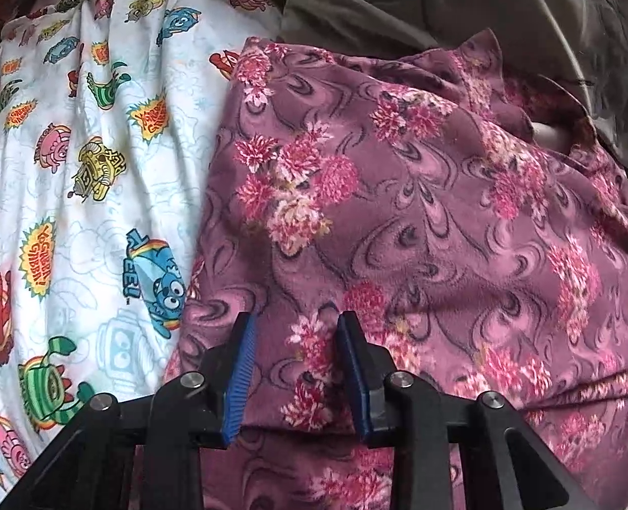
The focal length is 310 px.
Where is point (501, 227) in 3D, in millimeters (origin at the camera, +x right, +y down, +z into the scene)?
(95, -13, 138)

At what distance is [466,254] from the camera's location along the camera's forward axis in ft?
0.425

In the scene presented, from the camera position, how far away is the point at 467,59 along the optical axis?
0.166 metres

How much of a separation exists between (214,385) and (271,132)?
0.117 metres

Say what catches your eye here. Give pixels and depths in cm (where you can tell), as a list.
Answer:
- purple floral garment (413,213): 13.0 cm
- cartoon-print sheet (59,213)

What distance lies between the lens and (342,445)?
0.358 feet

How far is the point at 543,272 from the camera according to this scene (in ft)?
0.422

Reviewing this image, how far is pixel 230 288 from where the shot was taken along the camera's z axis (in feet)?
0.424

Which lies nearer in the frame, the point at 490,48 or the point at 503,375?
the point at 503,375

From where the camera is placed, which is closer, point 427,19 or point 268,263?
point 268,263

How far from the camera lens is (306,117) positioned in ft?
0.481

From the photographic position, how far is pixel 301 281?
12.4cm

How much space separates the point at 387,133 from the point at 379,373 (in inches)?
4.47

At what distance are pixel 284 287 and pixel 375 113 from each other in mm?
99

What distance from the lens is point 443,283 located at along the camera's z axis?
4.92 inches

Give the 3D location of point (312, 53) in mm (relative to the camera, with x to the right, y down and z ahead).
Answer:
(0, -123, 162)

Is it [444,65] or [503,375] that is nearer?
[503,375]

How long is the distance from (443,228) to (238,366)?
0.334 ft
